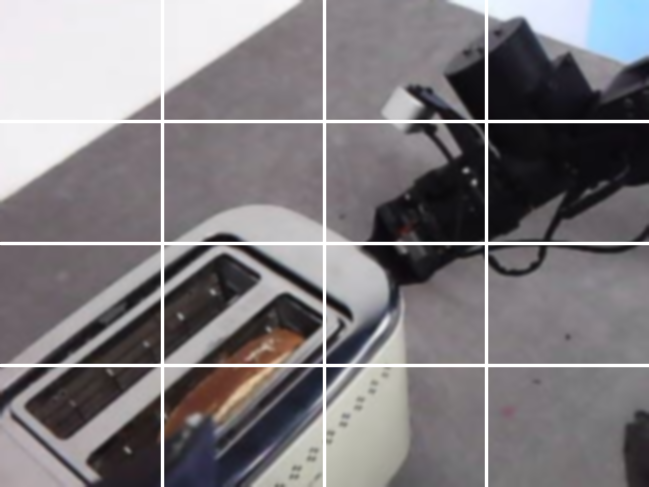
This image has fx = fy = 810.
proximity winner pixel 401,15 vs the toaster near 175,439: the toaster near 175,439
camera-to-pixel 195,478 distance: 118 mm
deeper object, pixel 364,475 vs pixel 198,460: pixel 364,475
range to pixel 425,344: 670 mm
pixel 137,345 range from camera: 486 mm
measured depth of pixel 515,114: 536 mm
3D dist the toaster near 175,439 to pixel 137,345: 375 mm
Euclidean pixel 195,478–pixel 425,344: 563 mm
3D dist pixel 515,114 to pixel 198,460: 456 mm
